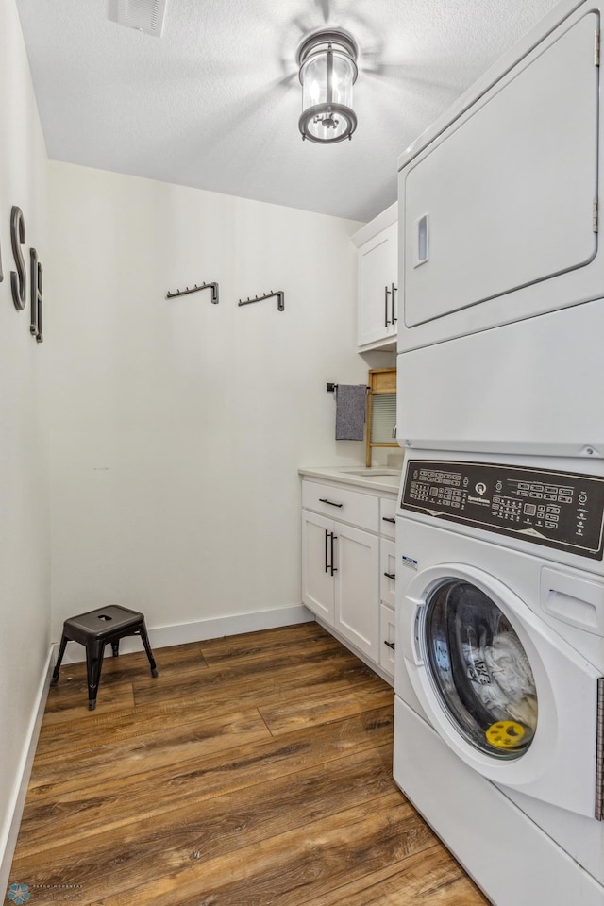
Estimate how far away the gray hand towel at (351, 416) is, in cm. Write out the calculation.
Edges: (351, 385), (350, 441)
Real size ≈ 33.4 cm
Apparent size = √((351 − 350)² + (441 − 385)²) = 56 px
Focal length ≈ 480 px
Distance from the camera = focal length × real size / apparent size = 480 × 33.4 / 56 = 286.3 cm
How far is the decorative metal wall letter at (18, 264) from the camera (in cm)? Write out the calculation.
Edges: (18, 207), (18, 311)
Real size ≈ 30.4 cm
Apparent size = 311 − 207 = 104 px
Distance from the camera = focal length × real size / apparent size = 480 × 30.4 / 104 = 140.3 cm
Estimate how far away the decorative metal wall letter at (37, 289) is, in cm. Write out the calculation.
Edges: (35, 249), (37, 341)
Real size ≈ 34.5 cm
Apparent size = √((37 − 35)² + (341 − 249)²) = 92 px
Distance from the camera = focal length × real size / apparent size = 480 × 34.5 / 92 = 180.0 cm
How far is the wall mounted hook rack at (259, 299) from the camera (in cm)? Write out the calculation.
Edges: (238, 300), (284, 306)
Real size ≈ 26.7 cm
Apparent size = √((284 − 238)² + (306 − 300)²) = 46 px
Distance from the camera = focal length × real size / apparent size = 480 × 26.7 / 46 = 278.6 cm
